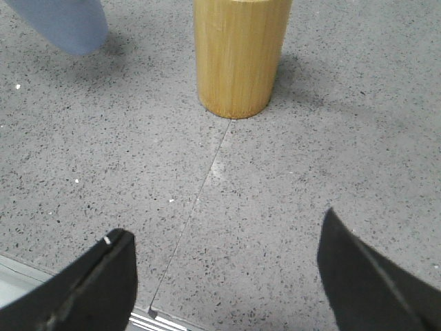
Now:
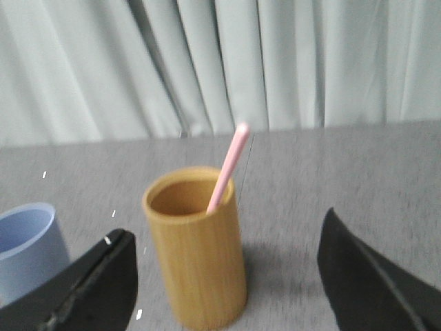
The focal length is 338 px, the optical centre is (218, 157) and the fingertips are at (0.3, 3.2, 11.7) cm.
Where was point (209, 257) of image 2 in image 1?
[253, 47]
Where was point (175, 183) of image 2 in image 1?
out of view
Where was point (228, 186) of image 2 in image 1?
out of view
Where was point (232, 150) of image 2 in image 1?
out of view
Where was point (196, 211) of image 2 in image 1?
out of view
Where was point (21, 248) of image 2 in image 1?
out of view
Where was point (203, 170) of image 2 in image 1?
out of view
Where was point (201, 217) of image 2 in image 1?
[257, 1]
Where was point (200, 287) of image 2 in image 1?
[234, 76]
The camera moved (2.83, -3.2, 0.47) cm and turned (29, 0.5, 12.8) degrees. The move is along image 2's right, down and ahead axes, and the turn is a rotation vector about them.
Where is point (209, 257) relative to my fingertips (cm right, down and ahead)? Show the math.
In image 1: (253, 47)
Lens distortion: small
Corrected for the turn = (253, 47) rotated by (-29, -0.5, -12.8) degrees = (243, 217)
Shift in y = 217 - 257 = -40 px
Pixels from centre = 217 - 157 = 60 px
Depth = (focal length * move down - pixels from centre * move ahead) / shift = (338 * (-3.2) - 60 * 0.47) / (-40) = (-1081.6 - 28.2) / (-40) = -1109.8 / (-40) = 27.7 cm
Right of the camera = (x - centre x) * depth / focal length = (209 - 218) * 27.7 / 338 = -0.7 cm
Down from the camera = (y - centre y) * depth / focal length = (257 - 157) * 27.7 / 338 = 8.2 cm
From the fingertips = (right, down, depth) - fingertips = (-0.7, 8.2, 27.7) - (0.3, 3.2, 11.7) = (-1.0, 5.0, 16.0) cm
Would the fingertips close on that exact spot? no
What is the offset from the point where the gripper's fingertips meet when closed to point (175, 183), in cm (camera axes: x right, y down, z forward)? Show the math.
In image 1: out of view, so can't triangulate
Depth ≈ 33.1 cm
Right of the camera = (x - centre x) * depth / focal length = (175 - 218) * 33.1 / 338 = -4.2 cm
Down from the camera = (y - centre y) * depth / focal length = (183 - 157) * 33.1 / 338 = 2.5 cm
From the fingertips = (right, down, depth) - fingertips = (-4.2, 2.5, 33.1) - (0.3, 3.2, 11.7) = (-4.5, -0.7, 21.4) cm
Would the fingertips close on that exact spot? no
